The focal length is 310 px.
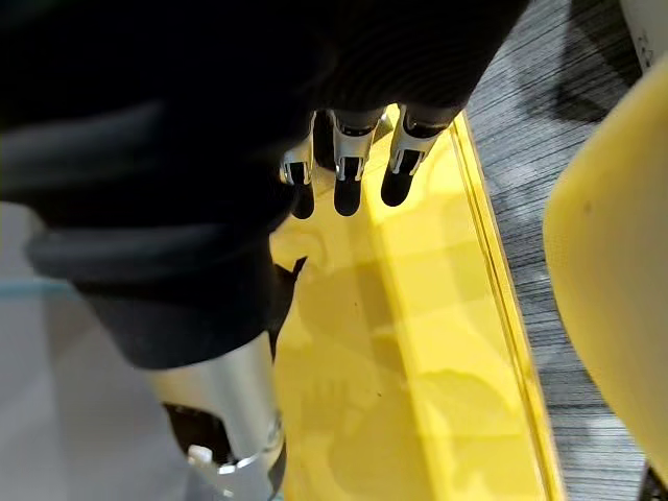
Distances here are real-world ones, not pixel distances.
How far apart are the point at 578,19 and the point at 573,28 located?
0.013 metres

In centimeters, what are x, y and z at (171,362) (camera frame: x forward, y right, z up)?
(6.5, -3.2, -2.1)

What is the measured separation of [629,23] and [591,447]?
59.4cm

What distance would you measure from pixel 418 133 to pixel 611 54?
50.6 centimetres

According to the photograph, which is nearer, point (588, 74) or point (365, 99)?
point (365, 99)

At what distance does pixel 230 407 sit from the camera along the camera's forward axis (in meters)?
0.074

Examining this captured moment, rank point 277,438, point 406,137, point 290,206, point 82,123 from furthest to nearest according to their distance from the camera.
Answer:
point 406,137 > point 277,438 > point 290,206 > point 82,123

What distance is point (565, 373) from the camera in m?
0.479

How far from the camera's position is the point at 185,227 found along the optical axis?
0.052m

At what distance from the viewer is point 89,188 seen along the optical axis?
0.151ft

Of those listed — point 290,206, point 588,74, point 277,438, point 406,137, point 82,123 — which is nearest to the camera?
point 82,123

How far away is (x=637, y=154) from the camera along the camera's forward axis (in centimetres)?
14.2

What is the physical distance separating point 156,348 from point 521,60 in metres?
0.618

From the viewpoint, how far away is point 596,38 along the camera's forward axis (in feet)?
1.354

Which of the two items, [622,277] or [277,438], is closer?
[277,438]

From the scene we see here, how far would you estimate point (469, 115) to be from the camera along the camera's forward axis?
51.9cm

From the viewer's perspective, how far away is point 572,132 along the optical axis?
44.3 centimetres

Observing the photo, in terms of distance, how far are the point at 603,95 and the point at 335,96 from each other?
21.39 inches

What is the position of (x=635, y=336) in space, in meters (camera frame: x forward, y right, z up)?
(0.147, 0.151, -0.035)

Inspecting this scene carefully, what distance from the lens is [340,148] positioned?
148mm

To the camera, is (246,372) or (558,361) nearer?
(246,372)

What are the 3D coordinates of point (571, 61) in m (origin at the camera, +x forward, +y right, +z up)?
(0.432, 0.352, 0.286)
